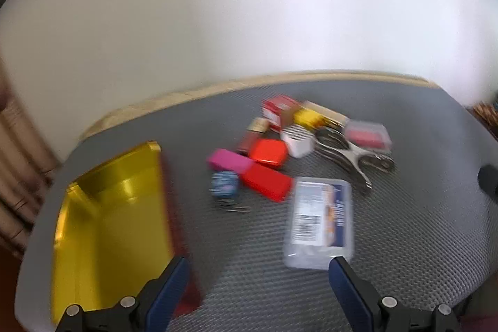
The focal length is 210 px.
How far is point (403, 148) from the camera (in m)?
0.292
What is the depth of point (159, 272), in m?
0.216
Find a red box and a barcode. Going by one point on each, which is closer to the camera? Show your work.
Red box: pixel (280, 109), depth ~ 30.0 cm
Barcode: pixel (307, 224), depth ~ 18.6 cm
Depths: 18.6 < 30.0
Closer to the camera: barcode
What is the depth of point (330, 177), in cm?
26.9
